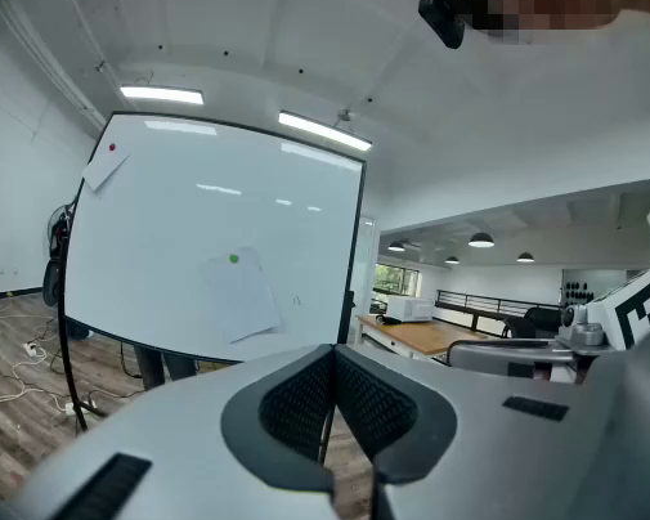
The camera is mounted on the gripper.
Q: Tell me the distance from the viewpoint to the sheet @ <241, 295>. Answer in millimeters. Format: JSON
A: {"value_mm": 650}
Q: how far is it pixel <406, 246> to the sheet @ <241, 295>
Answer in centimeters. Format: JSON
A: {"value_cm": 545.8}
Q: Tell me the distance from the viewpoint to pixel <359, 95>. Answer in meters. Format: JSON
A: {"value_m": 2.255}
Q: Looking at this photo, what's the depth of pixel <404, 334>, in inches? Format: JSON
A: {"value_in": 61.6}
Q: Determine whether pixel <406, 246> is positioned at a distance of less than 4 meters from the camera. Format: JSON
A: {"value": false}
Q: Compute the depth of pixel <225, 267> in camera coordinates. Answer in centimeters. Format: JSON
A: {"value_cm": 63.4}
